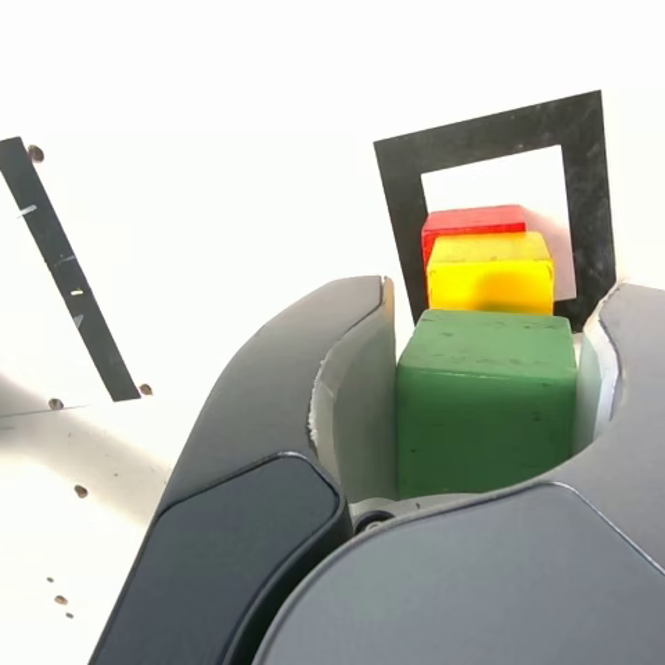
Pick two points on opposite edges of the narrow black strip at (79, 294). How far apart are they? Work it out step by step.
Real size ≈ 14.9 cm
Edges: (4, 141), (130, 398)
Size in the image = √((130 − 4)² + (398 − 141)²) = 286 px
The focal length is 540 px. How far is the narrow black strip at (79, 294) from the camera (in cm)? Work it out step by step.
Depth = focal length × real size / size in the image = 540 × 14.9 / 286 = 28.1 cm
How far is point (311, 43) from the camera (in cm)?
22.9
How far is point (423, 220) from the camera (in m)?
0.252
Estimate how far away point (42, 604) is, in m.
0.414
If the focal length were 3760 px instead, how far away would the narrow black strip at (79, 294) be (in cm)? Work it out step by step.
Depth = focal length × real size / size in the image = 3760 × 14.9 / 286 = 195.9 cm
